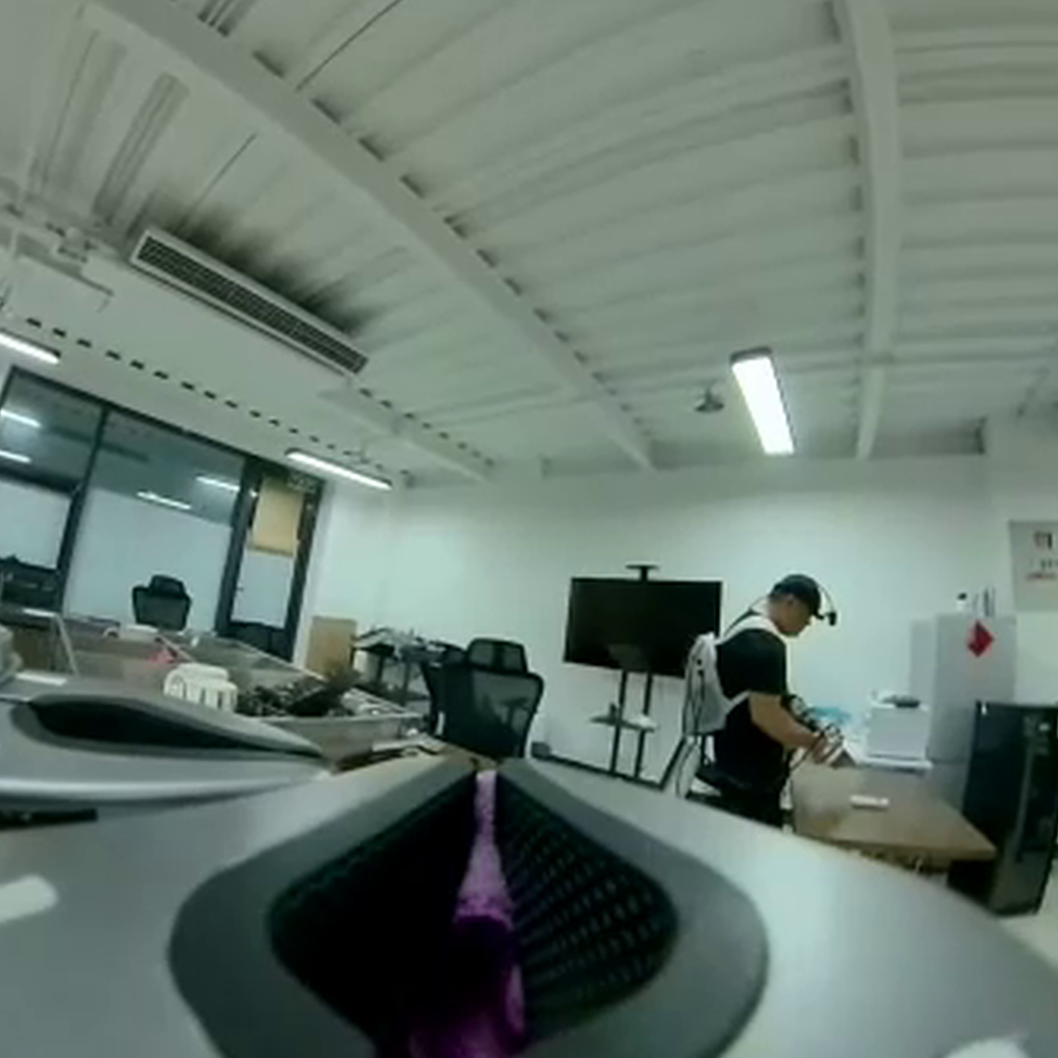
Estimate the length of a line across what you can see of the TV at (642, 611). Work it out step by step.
Physical size ≈ 74.4 cm
Opposite edges: (638, 670), (646, 576)
Apparent size = √((646 - 638)² + (670 - 576)²) = 94 px
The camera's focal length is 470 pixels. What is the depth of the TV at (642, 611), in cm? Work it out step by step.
Distance from the camera = focal length × physical size / apparent size = 470 × 74.4 / 94 = 372.0 cm
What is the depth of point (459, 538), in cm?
501.8
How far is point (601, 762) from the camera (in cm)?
368.9
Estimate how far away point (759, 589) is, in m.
3.294
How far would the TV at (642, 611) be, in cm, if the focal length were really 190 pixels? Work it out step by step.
Distance from the camera = focal length × physical size / apparent size = 190 × 74.4 / 94 = 150.4 cm
